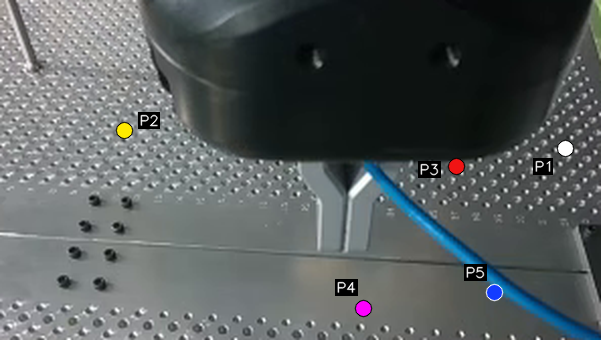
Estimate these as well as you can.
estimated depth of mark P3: 24.4 inches
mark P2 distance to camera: 25.4 inches
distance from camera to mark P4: 19.8 inches
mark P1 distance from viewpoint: 25.2 inches
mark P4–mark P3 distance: 7.7 inches
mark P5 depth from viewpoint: 20.4 inches
